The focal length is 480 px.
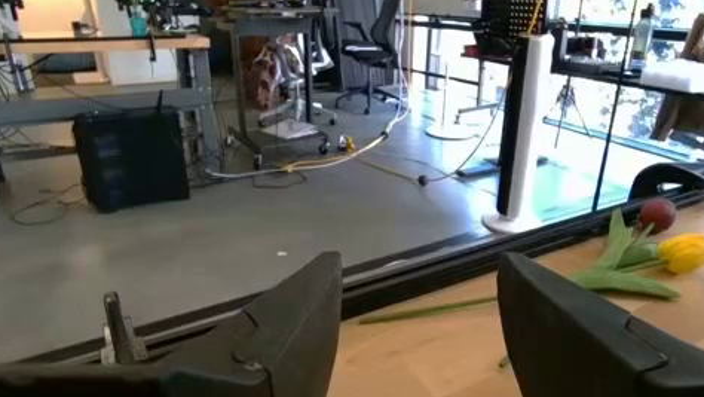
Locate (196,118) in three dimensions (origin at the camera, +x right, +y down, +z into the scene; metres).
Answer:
(-0.992, -0.516, 3.131)

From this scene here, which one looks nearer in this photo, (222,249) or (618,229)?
(618,229)

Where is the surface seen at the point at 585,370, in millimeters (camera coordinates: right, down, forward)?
(34, 25, 68)

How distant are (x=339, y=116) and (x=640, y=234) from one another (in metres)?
3.930

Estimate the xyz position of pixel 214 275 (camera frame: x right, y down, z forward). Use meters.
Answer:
(-0.569, 0.321, 2.031)

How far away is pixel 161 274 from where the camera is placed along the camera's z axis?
6.659 ft

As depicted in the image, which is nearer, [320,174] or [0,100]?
[0,100]

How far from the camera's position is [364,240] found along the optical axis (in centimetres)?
230.8

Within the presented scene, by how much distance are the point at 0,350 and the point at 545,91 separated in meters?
2.291

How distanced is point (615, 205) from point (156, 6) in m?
2.742

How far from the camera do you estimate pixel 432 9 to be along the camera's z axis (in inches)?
168.81

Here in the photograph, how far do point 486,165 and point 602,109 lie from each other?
3.428 ft

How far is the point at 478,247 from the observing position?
44.2 cm

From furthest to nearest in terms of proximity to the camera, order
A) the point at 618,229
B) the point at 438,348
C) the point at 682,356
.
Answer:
the point at 618,229 > the point at 438,348 > the point at 682,356

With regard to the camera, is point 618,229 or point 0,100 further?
point 0,100

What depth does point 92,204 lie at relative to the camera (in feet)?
8.756

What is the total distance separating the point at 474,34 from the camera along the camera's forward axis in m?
2.488

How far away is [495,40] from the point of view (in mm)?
2332

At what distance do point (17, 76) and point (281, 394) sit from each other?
2.995 meters

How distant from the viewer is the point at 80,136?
2454 millimetres

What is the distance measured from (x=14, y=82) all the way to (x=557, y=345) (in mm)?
3009

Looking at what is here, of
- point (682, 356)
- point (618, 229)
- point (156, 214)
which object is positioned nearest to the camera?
point (682, 356)

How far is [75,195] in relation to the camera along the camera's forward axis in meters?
2.770
